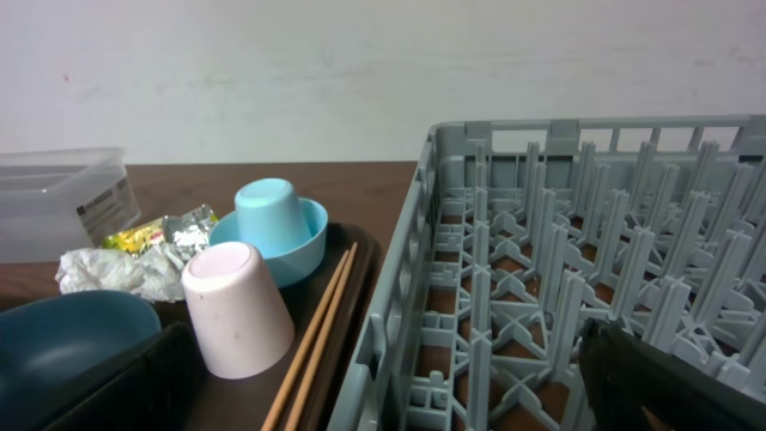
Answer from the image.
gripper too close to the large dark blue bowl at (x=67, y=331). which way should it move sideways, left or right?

right

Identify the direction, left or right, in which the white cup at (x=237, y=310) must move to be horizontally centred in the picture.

right

